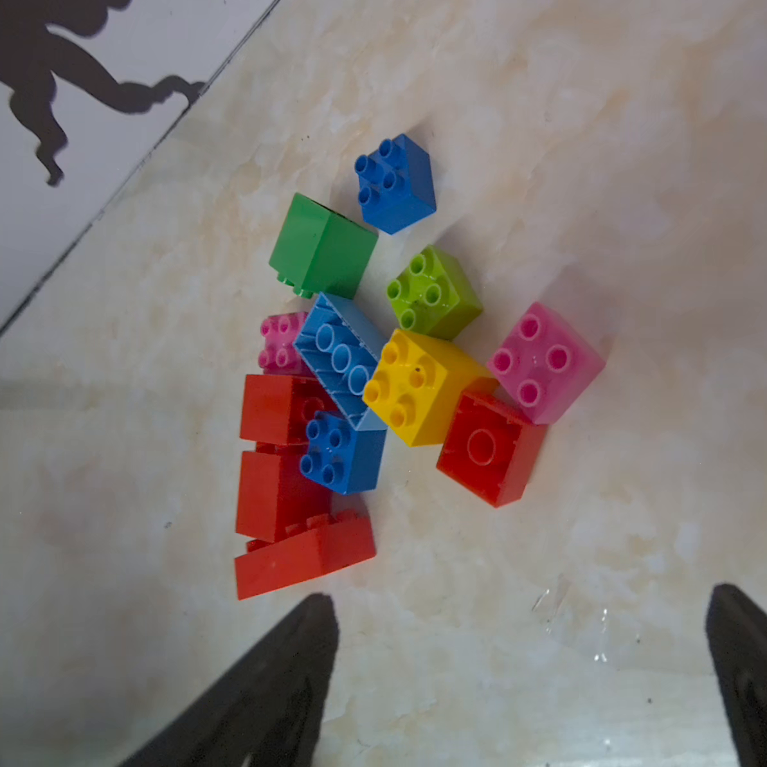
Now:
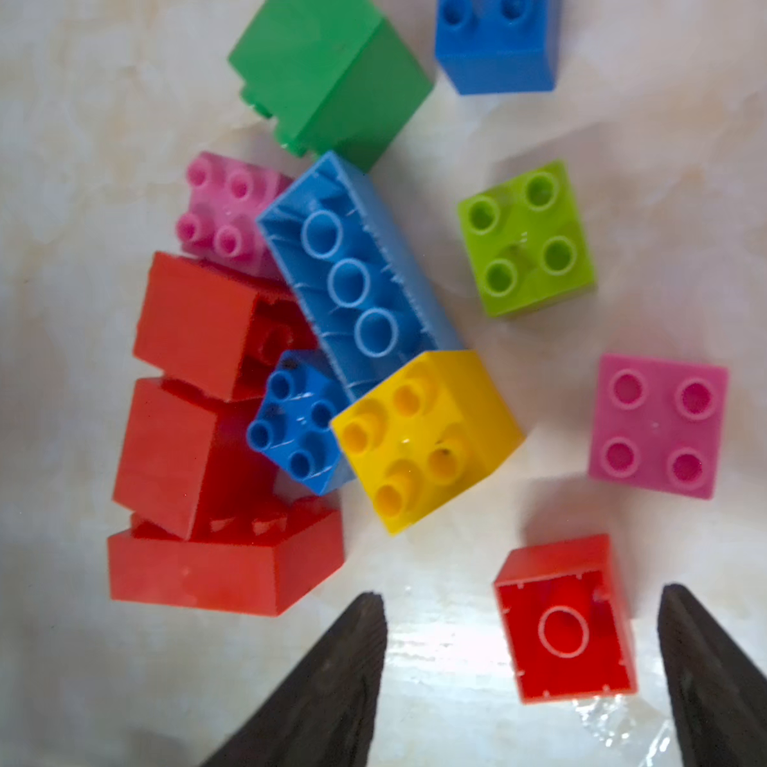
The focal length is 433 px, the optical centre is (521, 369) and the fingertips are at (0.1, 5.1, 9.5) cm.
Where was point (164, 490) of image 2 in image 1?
[260, 514]
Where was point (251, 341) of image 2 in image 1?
[295, 406]
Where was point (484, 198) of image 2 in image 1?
[394, 280]
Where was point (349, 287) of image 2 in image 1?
[342, 360]
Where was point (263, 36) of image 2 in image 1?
[282, 245]
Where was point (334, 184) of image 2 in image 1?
[326, 308]
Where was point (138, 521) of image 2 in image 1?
[250, 544]
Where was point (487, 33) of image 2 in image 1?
[384, 199]
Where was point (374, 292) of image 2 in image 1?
[355, 358]
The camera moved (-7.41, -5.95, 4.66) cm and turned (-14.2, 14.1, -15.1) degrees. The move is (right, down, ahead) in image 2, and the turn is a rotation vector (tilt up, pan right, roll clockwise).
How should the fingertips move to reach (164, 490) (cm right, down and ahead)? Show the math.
Same point in image 1: (260, 514)
Lens distortion: small
Corrected for the turn = (260, 514) rotated by (14.2, -14.1, 15.1) degrees = (78, 321)
Disparity in y = 321 − 490 = -169 px
Pixels from centre = 321 − 369 = -48 px
Depth = (focal length × move down − pixels from centre × move ahead) ÷ disparity = (433 × (-5.95) − (-48) × 4.66) ÷ (-169) = (-2576.35 − (-223.68)) ÷ (-169) = -2352.67 ÷ (-169) = 13.9 cm
Right of the camera ≈ -11.5 cm
Down from the camera ≈ 3.7 cm
Offset = (right, down, depth) − fingertips = (-11.5, 3.7, 13.9) − (0.1, 5.1, 9.5) = (-11.6, -1.4, 4.4) cm
Between the fingers? no
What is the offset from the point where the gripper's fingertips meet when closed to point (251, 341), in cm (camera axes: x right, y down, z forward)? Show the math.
Same point in image 1: (295, 406)
Lens distortion: small
Corrected for the turn = (295, 406) rotated by (14.2, -14.1, 15.1) degrees = (140, 205)
Disparity in y = 205 − 341 = -136 px
Pixels from centre = 205 − 369 = -164 px
Depth = (focal length × move down − pixels from centre × move ahead) ÷ disparity = (433 × (-5.95) − (-164) × 4.66) ÷ (-136) = (-2576.35 − (-764.24)) ÷ (-136) = -1812.11 ÷ (-136) = 13.3 cm
Right of the camera = (x − centre x) × depth ÷ focal length = (251 − 521) × 13.3 ÷ 433 = -8.3 cm
Down from the camera = (y − centre y) × depth ÷ focal length = (341 − 369) × 13.3 ÷ 433 = -0.9 cm
Offset = (right, down, depth) − fingertips = (-8.3, -0.9, 13.3) − (0.1, 5.1, 9.5) = (-8.4, -6.0, 3.8) cm
Between the fingers? no
